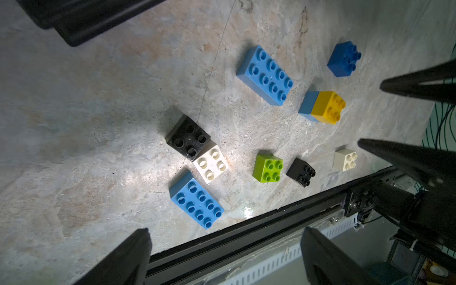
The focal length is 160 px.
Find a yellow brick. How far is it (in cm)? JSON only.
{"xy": [330, 104], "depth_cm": 20.0}
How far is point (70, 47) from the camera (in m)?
0.120
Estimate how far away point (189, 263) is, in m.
0.219
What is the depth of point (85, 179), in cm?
14.6
